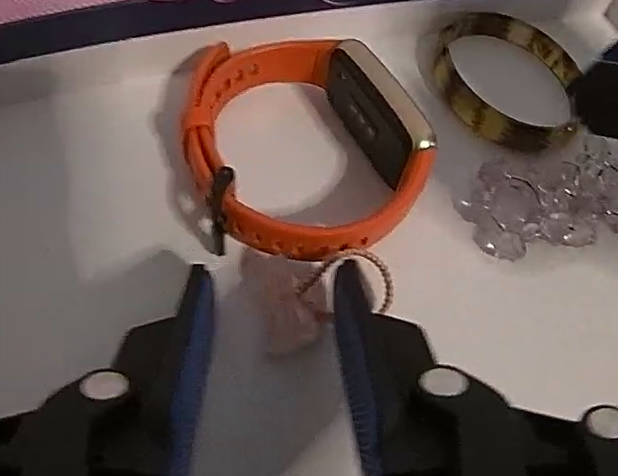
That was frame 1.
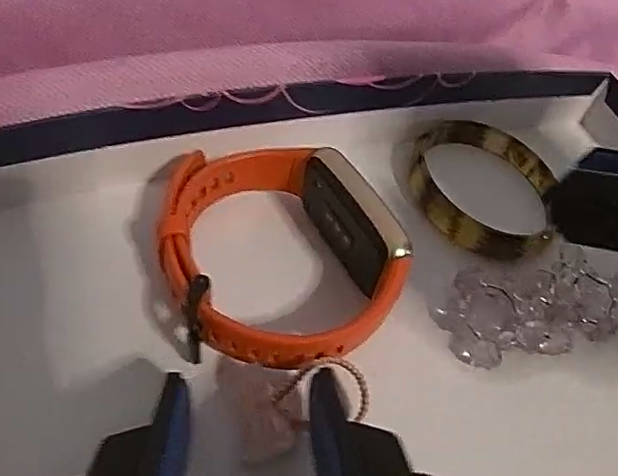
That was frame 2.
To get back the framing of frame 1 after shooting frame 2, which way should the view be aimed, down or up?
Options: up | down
down

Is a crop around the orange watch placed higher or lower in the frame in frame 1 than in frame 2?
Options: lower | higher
higher

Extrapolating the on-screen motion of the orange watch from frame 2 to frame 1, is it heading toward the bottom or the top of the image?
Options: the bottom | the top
the top

